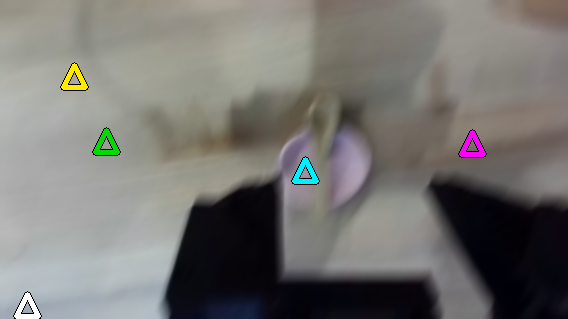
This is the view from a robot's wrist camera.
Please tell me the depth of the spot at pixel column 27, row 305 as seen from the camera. That's 0.351 m.
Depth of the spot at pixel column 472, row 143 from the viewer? Estimated at 0.281 m.
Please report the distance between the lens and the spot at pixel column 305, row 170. Approximately 0.282 m.
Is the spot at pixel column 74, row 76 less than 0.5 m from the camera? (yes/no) yes
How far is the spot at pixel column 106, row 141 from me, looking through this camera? 0.267 m.
